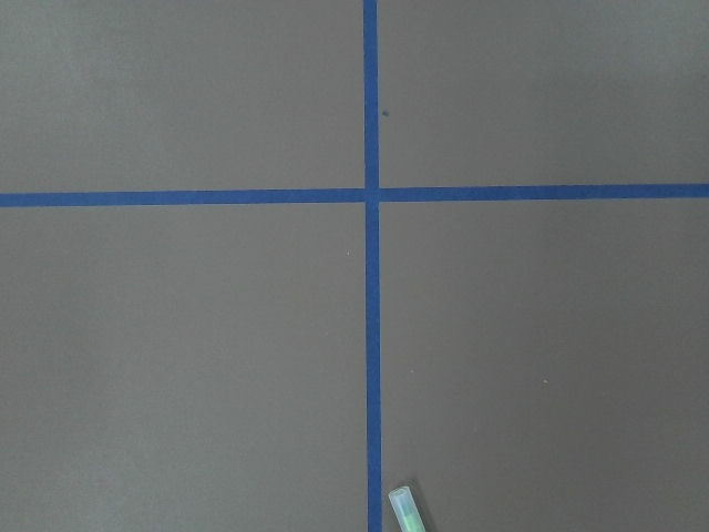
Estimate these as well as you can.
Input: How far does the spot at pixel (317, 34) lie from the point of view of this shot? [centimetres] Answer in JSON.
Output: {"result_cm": 37.5}
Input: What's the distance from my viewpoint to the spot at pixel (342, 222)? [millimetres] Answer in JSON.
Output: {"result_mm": 372}
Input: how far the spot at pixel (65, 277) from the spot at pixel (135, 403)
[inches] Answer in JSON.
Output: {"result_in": 4.2}
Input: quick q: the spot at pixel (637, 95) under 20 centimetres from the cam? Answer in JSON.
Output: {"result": false}
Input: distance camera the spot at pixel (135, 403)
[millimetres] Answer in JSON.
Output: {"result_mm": 373}
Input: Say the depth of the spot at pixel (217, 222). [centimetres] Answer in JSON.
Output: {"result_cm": 37.4}
